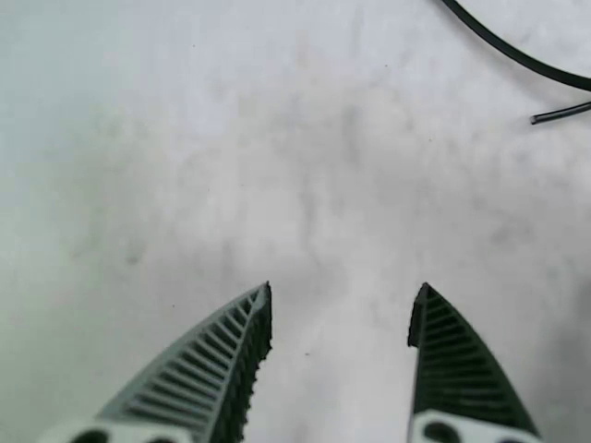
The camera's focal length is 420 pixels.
[INFO] depth of the point at (242, 333): 10.0 cm
[INFO] the point at (210, 233)–the point at (490, 328) distance: 11.5 cm
[INFO] nearest pick (the point at (490, 328), the point at (210, 233)): the point at (490, 328)
[INFO] direct distance the point at (393, 206)–the point at (50, 35): 18.8 cm
[INFO] 3D distance between the point at (266, 72) and the point at (242, 333): 12.8 cm
[INFO] lens-to-point at (180, 104) distance: 19.0 cm
